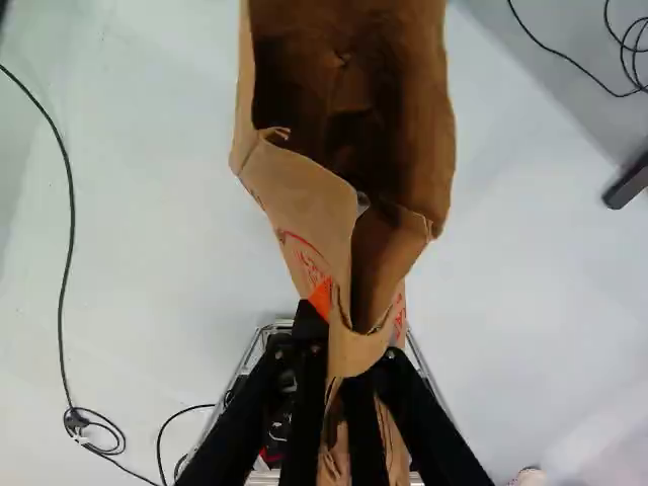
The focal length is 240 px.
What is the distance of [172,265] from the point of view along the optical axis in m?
0.90

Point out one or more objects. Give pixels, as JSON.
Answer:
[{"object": "bag", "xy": [304, 203]}]

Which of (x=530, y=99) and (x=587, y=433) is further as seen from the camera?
(x=587, y=433)

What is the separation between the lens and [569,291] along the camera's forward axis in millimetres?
900

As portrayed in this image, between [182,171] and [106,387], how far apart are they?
1079mm

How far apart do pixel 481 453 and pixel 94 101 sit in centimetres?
213.6

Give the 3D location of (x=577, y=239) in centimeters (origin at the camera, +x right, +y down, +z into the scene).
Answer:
(86.9, -5.0, 83.8)

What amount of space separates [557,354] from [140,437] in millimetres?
1983

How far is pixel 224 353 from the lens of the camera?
1019mm

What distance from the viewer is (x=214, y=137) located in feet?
2.48

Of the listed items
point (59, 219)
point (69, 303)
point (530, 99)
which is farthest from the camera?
point (69, 303)

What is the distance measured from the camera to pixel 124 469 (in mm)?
1246

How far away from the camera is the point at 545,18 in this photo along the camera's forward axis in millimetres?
635

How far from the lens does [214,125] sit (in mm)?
745

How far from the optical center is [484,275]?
89.0 centimetres

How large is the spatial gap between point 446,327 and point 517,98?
2.651 ft

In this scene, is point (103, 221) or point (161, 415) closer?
point (103, 221)

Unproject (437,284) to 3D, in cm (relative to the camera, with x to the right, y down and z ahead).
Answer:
(39.2, 11.5, 90.4)
